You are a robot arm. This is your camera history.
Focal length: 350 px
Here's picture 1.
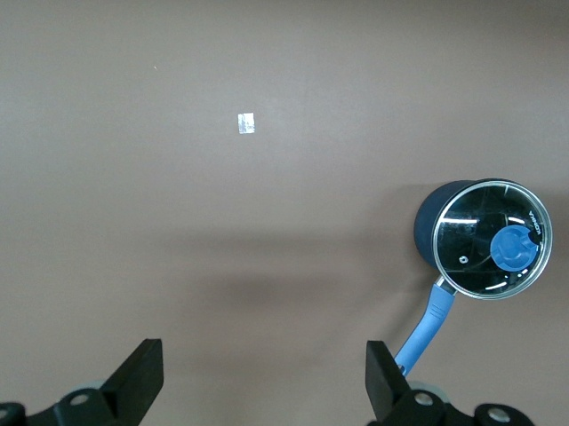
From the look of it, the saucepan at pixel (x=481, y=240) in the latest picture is 46.6 cm from the camera.
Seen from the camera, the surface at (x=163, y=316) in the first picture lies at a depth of 57.6 cm.
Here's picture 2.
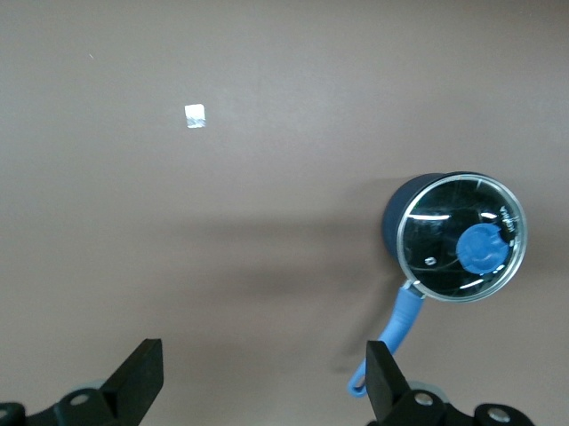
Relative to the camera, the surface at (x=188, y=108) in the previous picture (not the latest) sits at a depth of 53.1 cm.
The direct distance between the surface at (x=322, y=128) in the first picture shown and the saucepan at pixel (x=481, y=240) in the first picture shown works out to 28.0 cm.
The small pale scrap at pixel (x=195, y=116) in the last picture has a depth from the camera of 48.9 cm.
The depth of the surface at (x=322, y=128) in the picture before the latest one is 53.9 cm.
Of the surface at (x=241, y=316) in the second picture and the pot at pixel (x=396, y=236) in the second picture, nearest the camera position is the pot at pixel (x=396, y=236) in the second picture.
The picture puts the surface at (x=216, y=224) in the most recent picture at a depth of 51.6 cm.
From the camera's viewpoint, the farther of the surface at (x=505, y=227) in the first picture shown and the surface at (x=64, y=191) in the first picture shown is the surface at (x=64, y=191) in the first picture shown.
